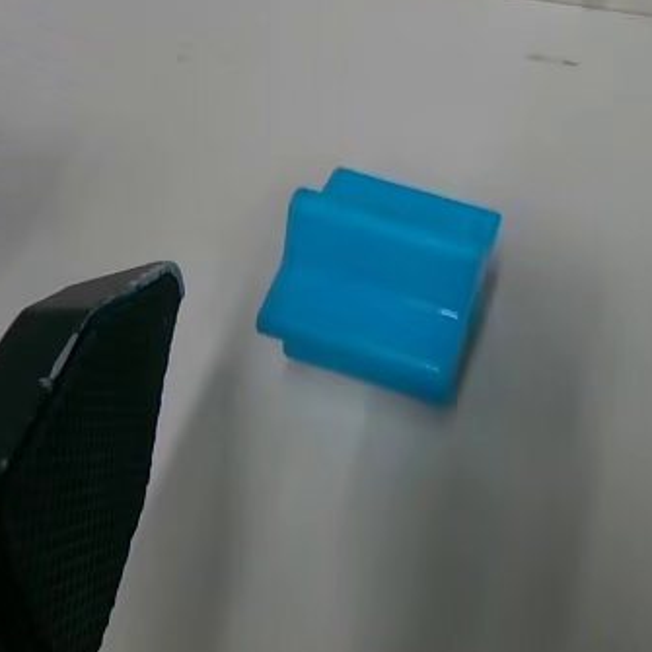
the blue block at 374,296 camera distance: 11.9 centimetres
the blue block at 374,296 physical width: 3.1 centimetres
